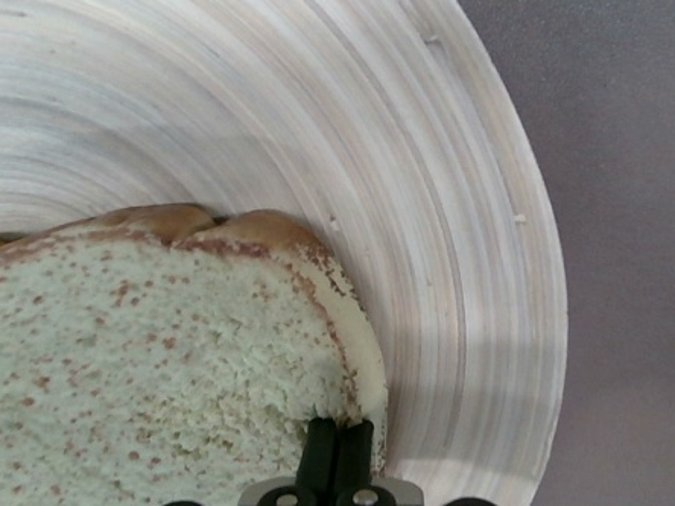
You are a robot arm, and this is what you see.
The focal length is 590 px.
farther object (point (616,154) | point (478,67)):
point (616,154)
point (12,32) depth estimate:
15.6 cm
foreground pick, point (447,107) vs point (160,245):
point (447,107)
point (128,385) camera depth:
16.8 cm
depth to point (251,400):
16.3 cm
